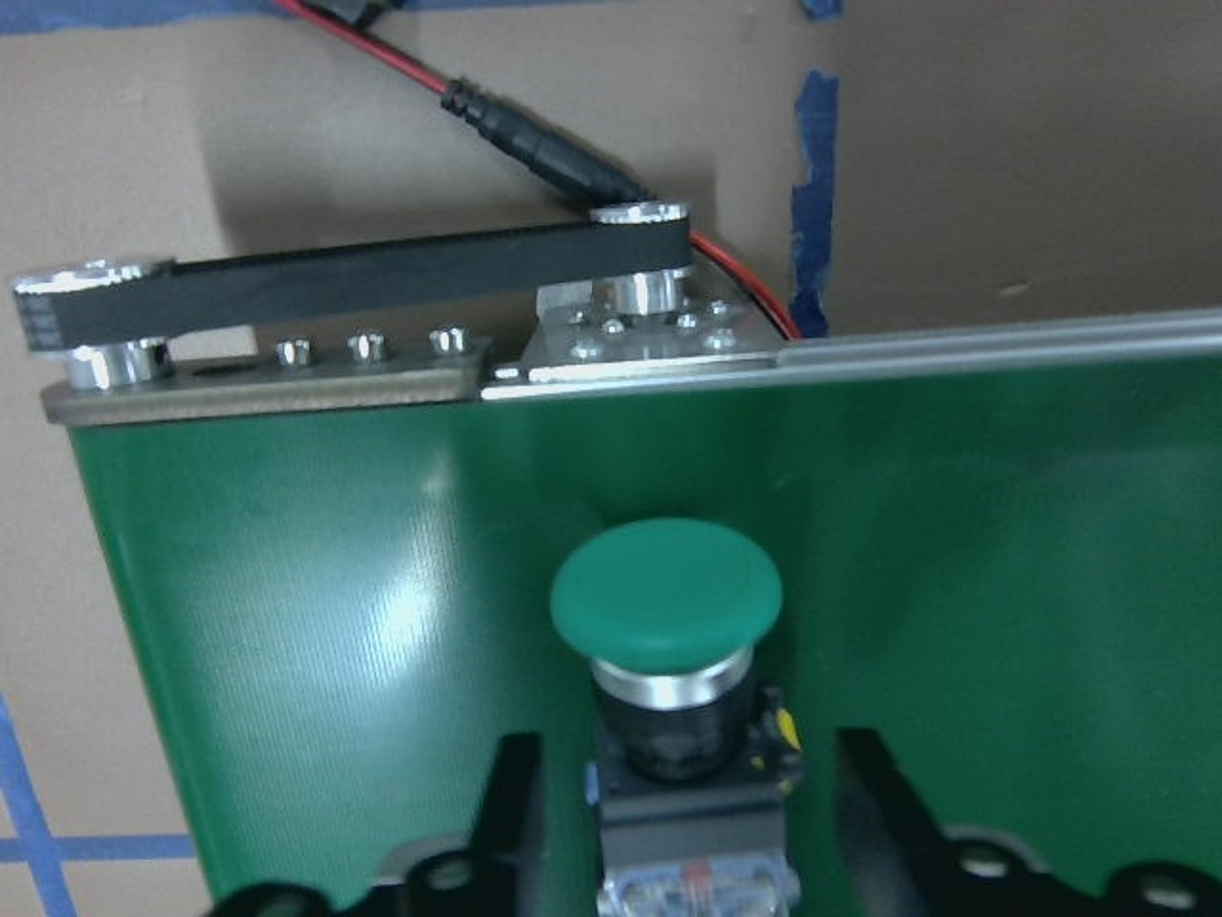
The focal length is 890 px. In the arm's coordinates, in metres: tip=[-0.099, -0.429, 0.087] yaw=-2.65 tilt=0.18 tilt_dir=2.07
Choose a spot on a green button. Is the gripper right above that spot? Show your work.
Green button: at (659, 597)
Spot straight below the gripper: (684, 779)
Gap right in the image ≈ -0.004 m
Gap up in the image ≈ 0.039 m
Image right, in the arm's axes = (cos(yaw), sin(yaw)) = (cos(-2.65), sin(-2.65)) = (-0.882, -0.472)
Image up, in the arm's axes = (-sin(yaw), cos(yaw)) = (0.472, -0.882)
Move = gap right × image right + gap up × image up = -0.004 × (-0.882, -0.472) + 0.039 × (0.472, -0.882) = (0.022, -0.033) m
New position = tip + move = (-0.099, -0.429) + (0.022, -0.033) = (-0.077, -0.462) m
Distance to move = √(0.022² + (-0.033)²) = 0.040 m
Lined up (within 0.02 m)? 0.040 ≥ 0.02, so no
